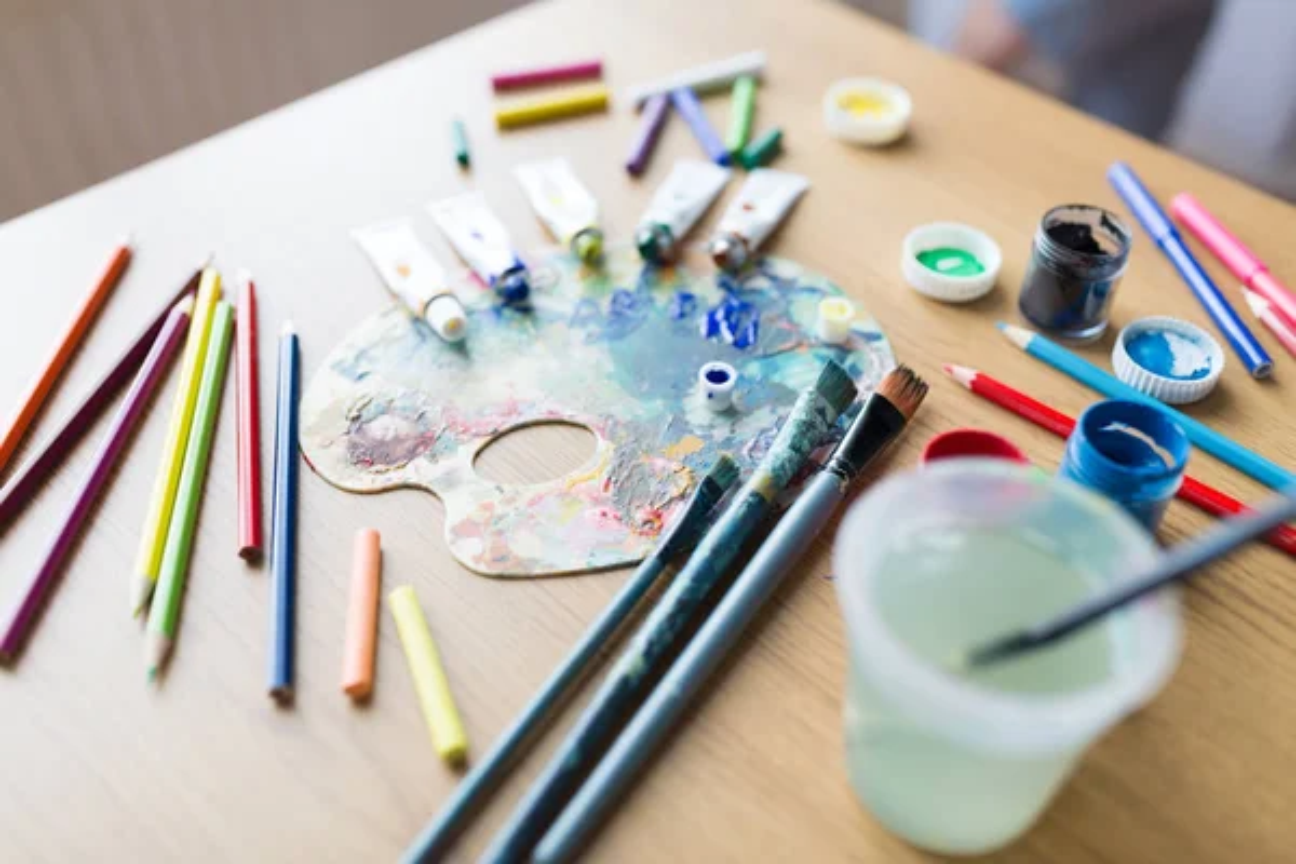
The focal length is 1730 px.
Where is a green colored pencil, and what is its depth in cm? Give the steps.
Pixel: (189, 497)
Opposite edges: (150, 679), (227, 303)
Size in pixels = √((227 − 150)² + (679 − 303)²) = 384 px
Physical size ≈ 15.1 cm
Distance from the camera = focal length × physical size ÷ size in pixels = 1730 × 15.1 ÷ 384 = 68.0 cm
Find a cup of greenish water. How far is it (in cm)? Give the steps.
Pixel: (960, 601)
Opposite edges: (938, 847), (1024, 467)
Size in pixels = √((1024 − 938)² + (847 − 467)²) = 390 px
Physical size ≈ 12.3 cm
Distance from the camera = focal length × physical size ÷ size in pixels = 1730 × 12.3 ÷ 390 = 54.6 cm
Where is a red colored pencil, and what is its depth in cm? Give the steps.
Pixel: (249, 424)
Opposite edges: (245, 271), (249, 560)
Size in pixels = √((249 − 245)² + (560 − 271)²) = 289 px
Physical size ≈ 11.8 cm
Distance from the camera = focal length × physical size ÷ size in pixels = 1730 × 11.8 ÷ 289 = 70.6 cm
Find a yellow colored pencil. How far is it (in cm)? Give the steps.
Pixel: (173, 446)
Opposite edges: (135, 614), (212, 268)
Size in pixels = √((212 − 135)² + (614 − 268)²) = 354 px
Physical size ≈ 14.3 cm
Distance from the camera = focal length × physical size ÷ size in pixels = 1730 × 14.3 ÷ 354 = 69.9 cm
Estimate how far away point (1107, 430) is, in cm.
65.9
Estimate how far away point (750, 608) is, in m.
0.637
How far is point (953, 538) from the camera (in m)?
0.555
